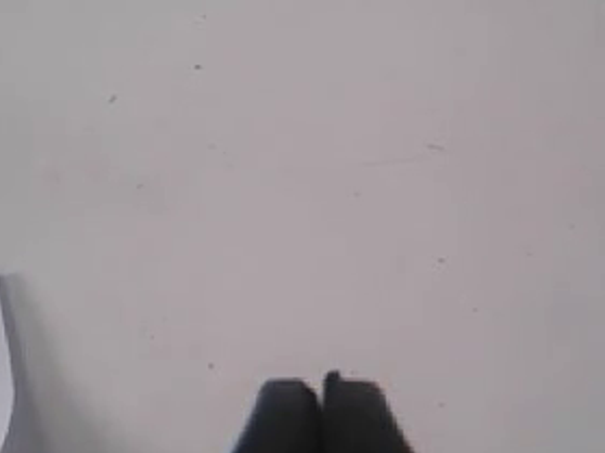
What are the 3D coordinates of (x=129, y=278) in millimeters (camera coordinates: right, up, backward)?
(-50, -15, -306)

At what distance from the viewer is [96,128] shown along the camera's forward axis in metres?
0.352

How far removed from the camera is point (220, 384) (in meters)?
0.280

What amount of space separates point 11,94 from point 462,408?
19.2 centimetres

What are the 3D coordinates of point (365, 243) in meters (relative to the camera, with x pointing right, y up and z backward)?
(0.018, -0.005, -0.312)

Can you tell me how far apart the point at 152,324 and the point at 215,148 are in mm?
72

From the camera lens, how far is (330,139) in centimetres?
34.3

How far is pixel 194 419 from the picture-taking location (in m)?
0.273

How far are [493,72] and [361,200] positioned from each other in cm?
7.7

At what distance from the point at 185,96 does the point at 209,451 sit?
139mm

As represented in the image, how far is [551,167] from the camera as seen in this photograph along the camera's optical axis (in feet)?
1.087

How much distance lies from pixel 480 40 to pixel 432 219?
92 millimetres

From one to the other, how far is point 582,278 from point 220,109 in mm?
132

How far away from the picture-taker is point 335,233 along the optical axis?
0.315 meters

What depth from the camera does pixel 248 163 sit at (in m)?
0.337

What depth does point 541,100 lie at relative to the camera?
1.159ft

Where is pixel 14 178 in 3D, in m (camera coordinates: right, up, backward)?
(-0.091, 0.015, -0.336)

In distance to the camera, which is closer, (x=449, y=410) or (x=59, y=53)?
(x=449, y=410)

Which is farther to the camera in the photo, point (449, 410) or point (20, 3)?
point (20, 3)

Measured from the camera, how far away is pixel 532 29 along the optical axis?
0.381 metres
